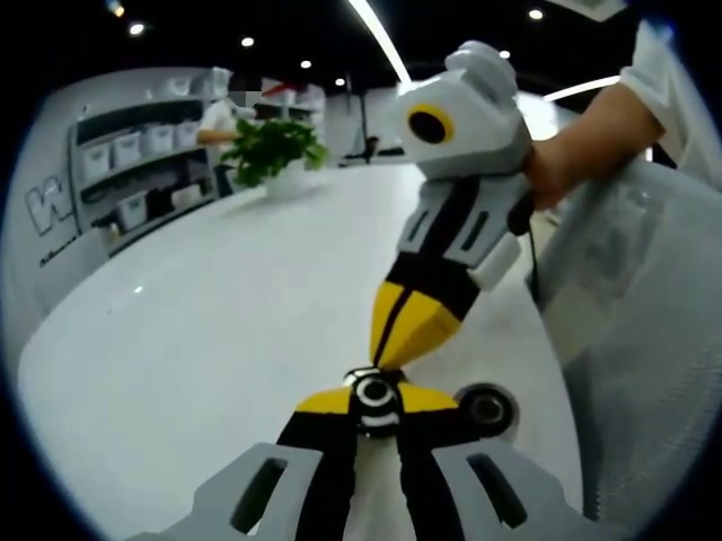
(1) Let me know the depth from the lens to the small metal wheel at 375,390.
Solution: 12.4 centimetres
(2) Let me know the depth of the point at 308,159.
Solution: 70.2 centimetres
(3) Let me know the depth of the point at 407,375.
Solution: 15.3 centimetres
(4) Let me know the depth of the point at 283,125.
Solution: 60.5 centimetres
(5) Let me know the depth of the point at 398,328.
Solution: 12.6 centimetres
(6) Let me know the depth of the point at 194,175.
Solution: 203.5 centimetres
